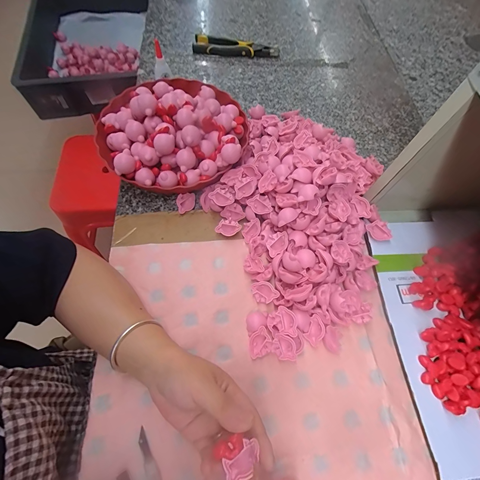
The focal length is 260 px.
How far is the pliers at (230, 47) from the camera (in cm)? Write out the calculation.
Edge pixels: (192, 43), (279, 52)
Physical span across the view ≈ 20.3 cm
Span in the image = √((279 − 192)² + (52 − 43)²) = 87 px
Depth = focal length × physical span ÷ span in the image = 260 × 20.3 ÷ 87 = 60.7 cm
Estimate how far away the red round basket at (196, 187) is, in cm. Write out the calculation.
Edge pixels: (95, 136), (248, 136)
Physical span across the view ≈ 25.3 cm
Span in the image = 248 − 95 = 153 px
Depth = focal length × physical span ÷ span in the image = 260 × 25.3 ÷ 153 = 43.0 cm
